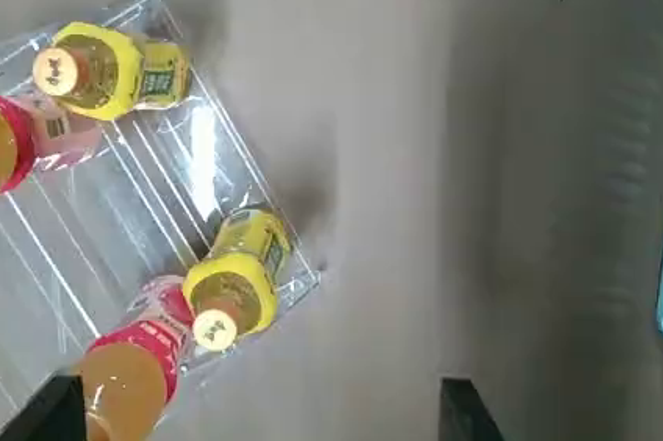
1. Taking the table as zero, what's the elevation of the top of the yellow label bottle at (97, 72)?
It reaches 22.2 centimeters.
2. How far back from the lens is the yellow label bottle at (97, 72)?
38.6 centimeters.
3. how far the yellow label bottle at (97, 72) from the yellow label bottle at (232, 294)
About 17.0 centimeters apart.
